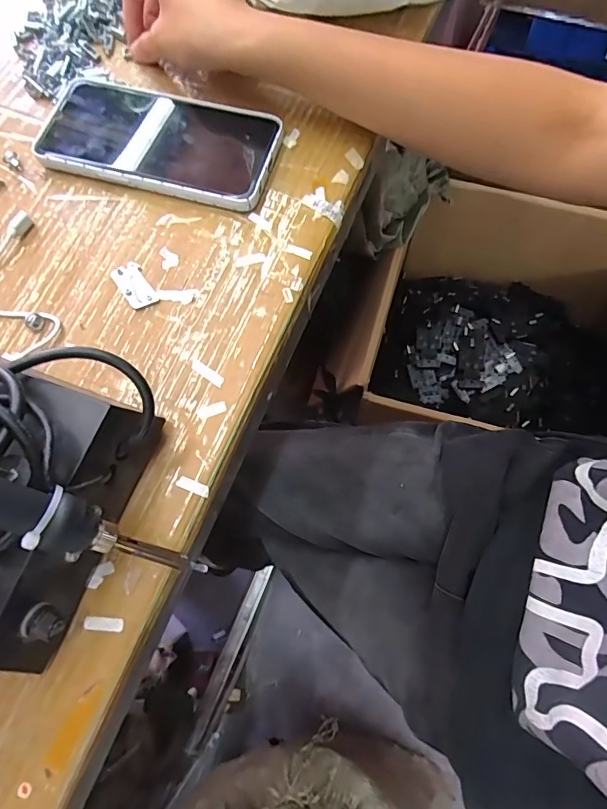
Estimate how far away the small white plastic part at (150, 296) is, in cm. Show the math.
Edge pixels: (113, 270), (189, 303)
Actual size across the view ~ 5.4 cm
Size in pixels = sqrt((189 - 113)**2 + (303 - 270)**2) = 83 px
Focal length ~ 450 px
Depth = focal length * actual size / size in pixels = 450 * 5.4 / 83 = 29.3 cm
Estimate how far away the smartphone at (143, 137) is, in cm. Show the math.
Edge pixels: (50, 117), (271, 167)
Actual size across the view ~ 16.2 cm
Size in pixels = sqrt((271 - 50)**2 + (167 - 117)**2) = 227 px
Depth = focal length * actual size / size in pixels = 450 * 16.2 / 227 = 32.1 cm
